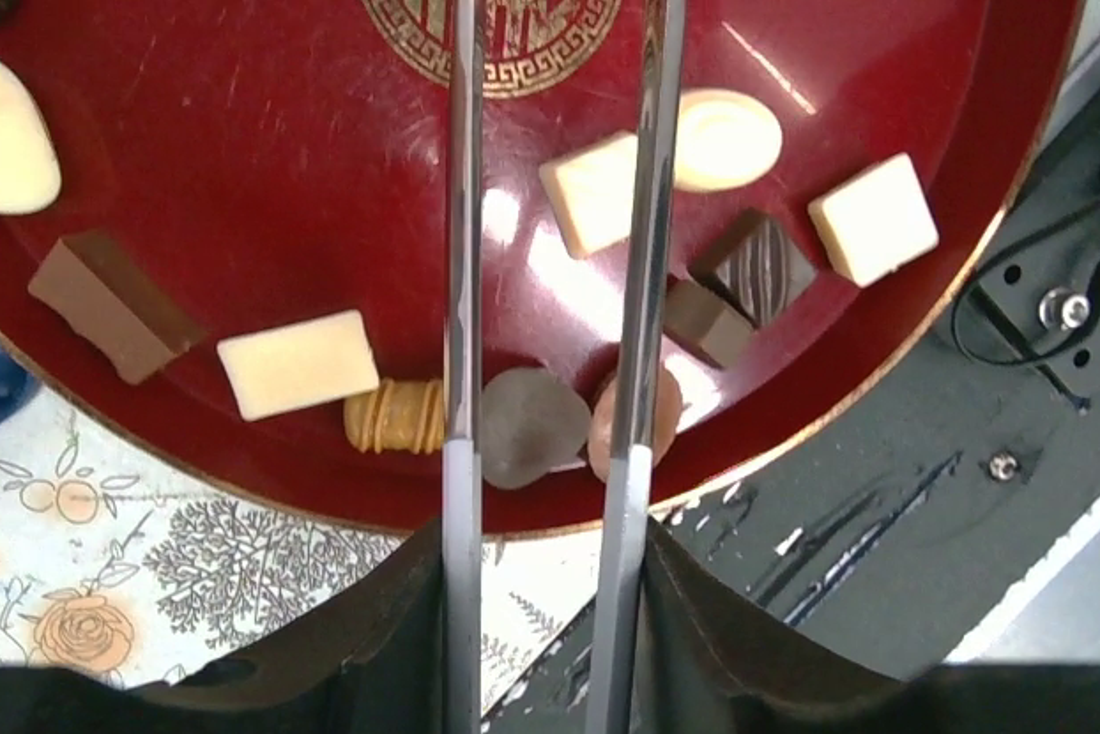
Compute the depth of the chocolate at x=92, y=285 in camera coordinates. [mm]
178 millimetres
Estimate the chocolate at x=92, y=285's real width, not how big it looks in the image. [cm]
2.2 centimetres
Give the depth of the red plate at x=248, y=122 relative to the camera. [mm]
192 millimetres
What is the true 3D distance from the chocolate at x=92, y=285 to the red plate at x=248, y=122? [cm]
5.6 centimetres
